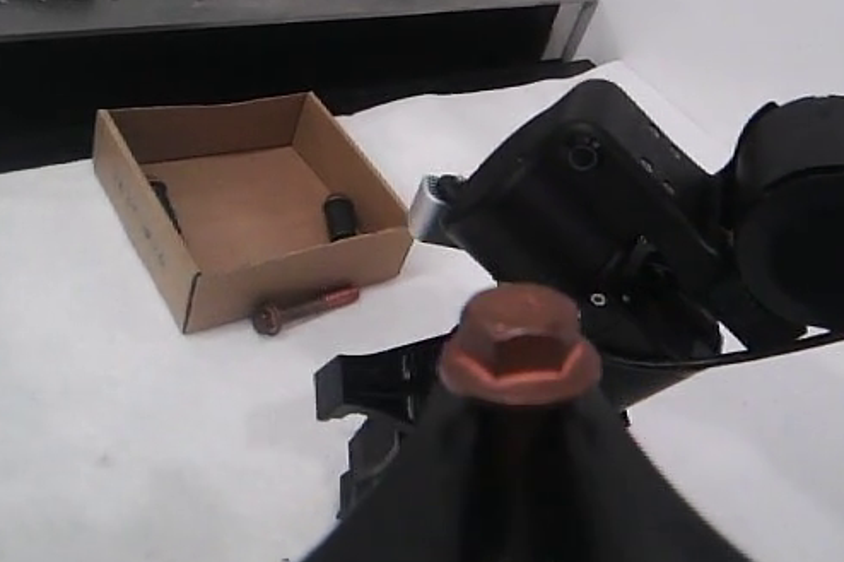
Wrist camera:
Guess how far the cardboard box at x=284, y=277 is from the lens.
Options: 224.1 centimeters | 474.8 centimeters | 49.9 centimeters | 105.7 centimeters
49.9 centimeters
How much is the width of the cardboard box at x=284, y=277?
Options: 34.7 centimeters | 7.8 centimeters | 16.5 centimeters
16.5 centimeters
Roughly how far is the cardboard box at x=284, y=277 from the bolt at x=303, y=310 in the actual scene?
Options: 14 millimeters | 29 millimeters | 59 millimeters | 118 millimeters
29 millimeters
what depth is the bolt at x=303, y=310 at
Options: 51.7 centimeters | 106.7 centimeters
51.7 centimeters
